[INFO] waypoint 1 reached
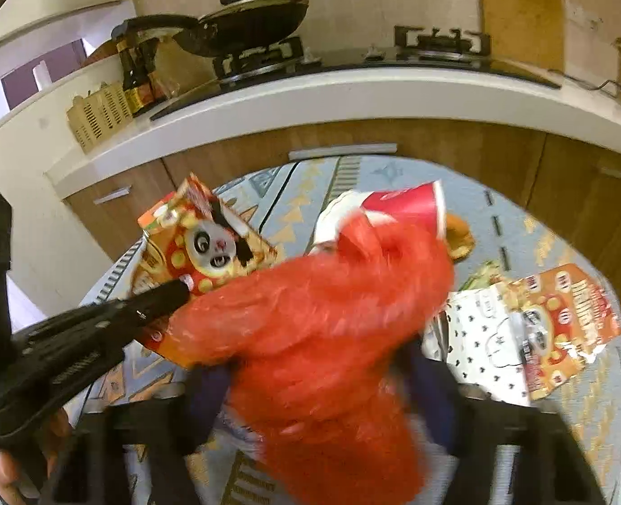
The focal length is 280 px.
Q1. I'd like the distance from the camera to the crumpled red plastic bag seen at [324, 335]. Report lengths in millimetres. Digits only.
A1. 80

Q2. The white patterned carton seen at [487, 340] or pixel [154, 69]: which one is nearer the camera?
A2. white patterned carton seen at [487, 340]

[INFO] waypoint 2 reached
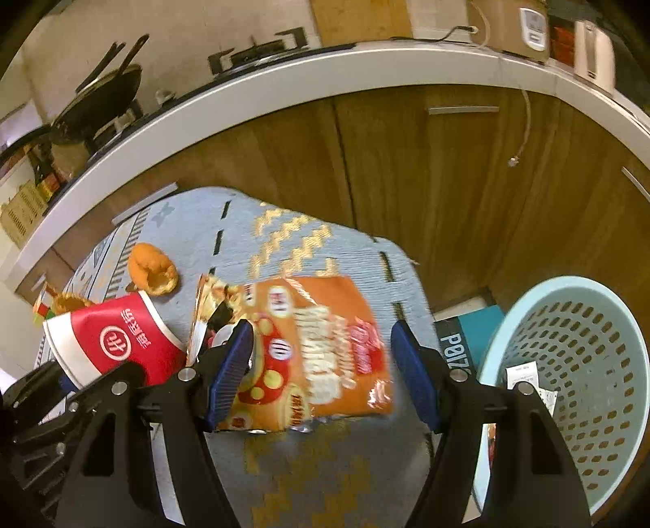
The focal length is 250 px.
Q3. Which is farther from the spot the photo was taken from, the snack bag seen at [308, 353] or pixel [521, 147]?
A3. pixel [521, 147]

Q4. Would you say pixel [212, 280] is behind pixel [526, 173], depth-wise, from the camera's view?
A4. No.

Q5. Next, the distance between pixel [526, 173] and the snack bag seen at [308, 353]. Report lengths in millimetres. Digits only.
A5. 586

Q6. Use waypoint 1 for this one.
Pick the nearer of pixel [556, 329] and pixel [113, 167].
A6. pixel [556, 329]

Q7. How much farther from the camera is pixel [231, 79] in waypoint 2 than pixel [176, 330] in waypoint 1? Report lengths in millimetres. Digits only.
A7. 171

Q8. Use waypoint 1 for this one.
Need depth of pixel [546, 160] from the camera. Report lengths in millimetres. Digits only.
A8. 279

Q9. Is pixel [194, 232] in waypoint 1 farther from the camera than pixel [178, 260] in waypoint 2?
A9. No.

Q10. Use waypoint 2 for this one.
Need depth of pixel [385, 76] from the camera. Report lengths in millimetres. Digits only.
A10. 228

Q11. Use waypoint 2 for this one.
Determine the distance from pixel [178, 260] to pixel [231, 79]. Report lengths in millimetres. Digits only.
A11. 260

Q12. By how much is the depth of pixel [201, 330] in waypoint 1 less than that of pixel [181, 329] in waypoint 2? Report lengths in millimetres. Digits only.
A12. 67

